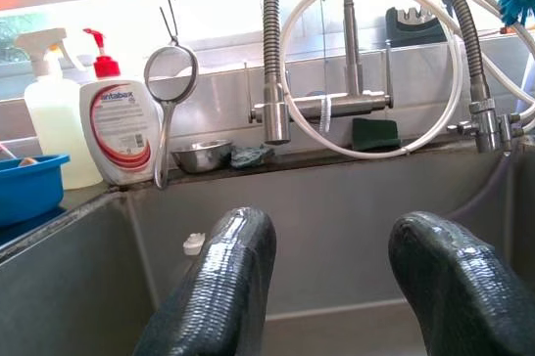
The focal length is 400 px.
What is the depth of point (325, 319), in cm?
56.0
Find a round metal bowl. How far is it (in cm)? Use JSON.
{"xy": [199, 157], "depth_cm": 50.4}
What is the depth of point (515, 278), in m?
0.066
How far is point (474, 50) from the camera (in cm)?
37.9
